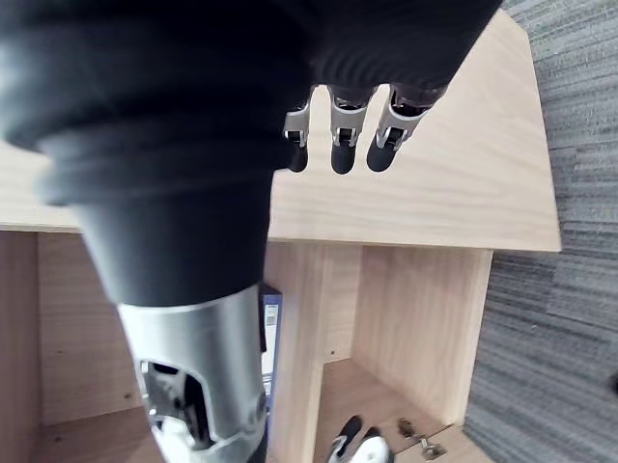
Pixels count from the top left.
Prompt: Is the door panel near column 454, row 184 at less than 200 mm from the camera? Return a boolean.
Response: False

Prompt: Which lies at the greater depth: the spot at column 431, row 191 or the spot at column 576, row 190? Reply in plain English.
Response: I think the spot at column 576, row 190.

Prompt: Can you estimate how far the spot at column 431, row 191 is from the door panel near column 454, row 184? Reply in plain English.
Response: roughly 46 mm

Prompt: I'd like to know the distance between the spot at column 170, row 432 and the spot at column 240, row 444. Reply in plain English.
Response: Just about 19 mm.

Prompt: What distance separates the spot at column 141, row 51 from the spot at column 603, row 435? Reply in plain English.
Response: About 805 mm, straight-line.

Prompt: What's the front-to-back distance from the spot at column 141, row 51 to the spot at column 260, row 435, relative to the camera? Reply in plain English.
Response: It's 43 mm deeper.

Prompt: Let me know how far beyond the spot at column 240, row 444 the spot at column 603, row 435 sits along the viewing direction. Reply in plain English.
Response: I'd say 406 mm.

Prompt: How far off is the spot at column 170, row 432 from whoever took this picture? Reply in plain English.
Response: About 77 mm from the camera.

